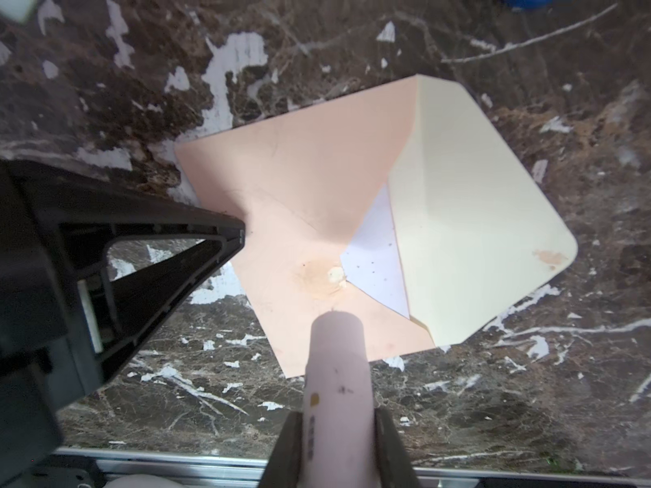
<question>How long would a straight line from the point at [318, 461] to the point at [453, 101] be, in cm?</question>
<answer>13.4 centimetres.</answer>
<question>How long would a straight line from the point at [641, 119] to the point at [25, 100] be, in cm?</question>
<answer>27.1 centimetres.</answer>
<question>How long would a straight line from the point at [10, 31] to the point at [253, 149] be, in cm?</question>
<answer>9.6 centimetres.</answer>
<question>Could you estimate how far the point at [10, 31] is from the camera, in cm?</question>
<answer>11.0 centimetres.</answer>
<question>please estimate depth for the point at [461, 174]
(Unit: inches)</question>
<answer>5.2 inches.</answer>
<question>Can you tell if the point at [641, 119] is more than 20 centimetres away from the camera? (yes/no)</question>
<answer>No.</answer>
